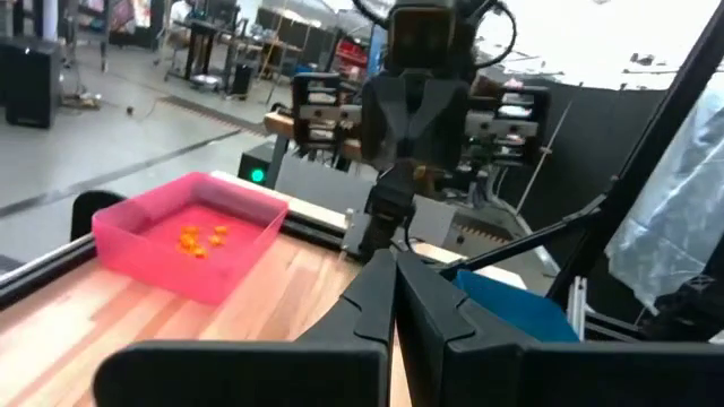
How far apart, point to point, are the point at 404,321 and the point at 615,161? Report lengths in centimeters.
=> 351.0 cm
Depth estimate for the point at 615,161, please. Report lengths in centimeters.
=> 292.9 cm
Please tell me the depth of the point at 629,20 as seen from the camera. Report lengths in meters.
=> 3.967 m
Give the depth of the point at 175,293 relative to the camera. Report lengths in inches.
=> 18.3 in
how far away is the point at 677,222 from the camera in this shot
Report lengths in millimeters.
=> 2178 mm
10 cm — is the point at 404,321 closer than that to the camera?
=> yes
